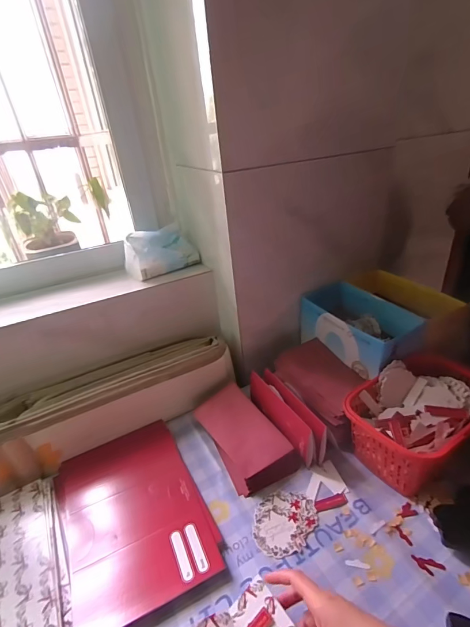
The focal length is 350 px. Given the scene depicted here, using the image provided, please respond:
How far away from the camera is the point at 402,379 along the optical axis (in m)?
0.541

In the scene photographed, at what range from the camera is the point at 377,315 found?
2.178 feet

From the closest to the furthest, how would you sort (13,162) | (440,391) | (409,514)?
(409,514) < (440,391) < (13,162)

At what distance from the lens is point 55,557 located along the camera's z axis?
0.452 metres

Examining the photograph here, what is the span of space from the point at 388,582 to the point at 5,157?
1073 millimetres

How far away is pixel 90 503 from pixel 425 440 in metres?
0.495

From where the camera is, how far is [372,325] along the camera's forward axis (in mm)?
662

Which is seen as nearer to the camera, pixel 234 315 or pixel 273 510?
pixel 273 510

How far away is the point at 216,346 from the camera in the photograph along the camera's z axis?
0.674 m

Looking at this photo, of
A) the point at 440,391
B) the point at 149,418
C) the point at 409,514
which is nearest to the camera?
the point at 409,514

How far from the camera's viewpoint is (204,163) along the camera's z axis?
590 mm

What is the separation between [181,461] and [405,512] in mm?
345

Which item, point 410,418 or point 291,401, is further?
point 291,401

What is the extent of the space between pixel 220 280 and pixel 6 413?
0.427m

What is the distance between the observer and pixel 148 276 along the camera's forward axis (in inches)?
26.89

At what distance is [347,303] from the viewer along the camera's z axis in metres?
0.723

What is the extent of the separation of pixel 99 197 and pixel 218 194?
434 mm

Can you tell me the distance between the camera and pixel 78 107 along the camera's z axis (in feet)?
4.220

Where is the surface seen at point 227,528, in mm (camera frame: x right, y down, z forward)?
(-8, 297, 466)

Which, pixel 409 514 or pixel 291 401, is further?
pixel 291 401

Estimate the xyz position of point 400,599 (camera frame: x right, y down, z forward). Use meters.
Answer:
(0.190, 0.327, 0.369)

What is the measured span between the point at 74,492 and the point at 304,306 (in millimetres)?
503

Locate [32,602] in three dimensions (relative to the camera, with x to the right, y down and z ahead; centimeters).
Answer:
(-23.4, 33.8, 40.5)
